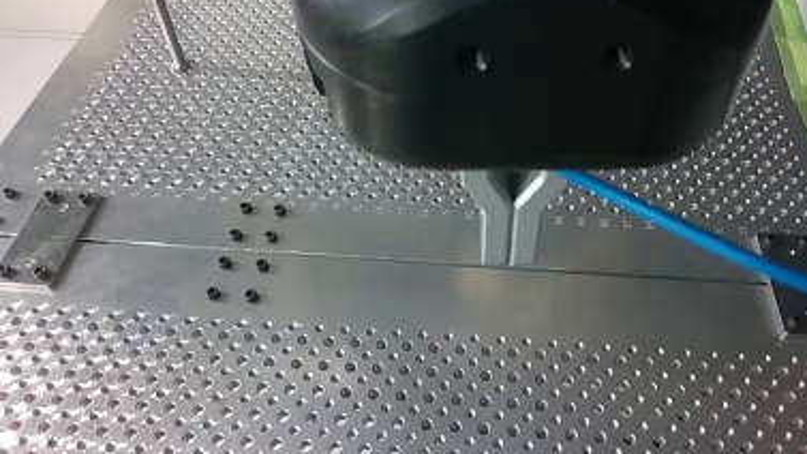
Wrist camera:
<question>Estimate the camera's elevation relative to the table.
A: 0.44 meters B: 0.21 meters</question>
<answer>A</answer>
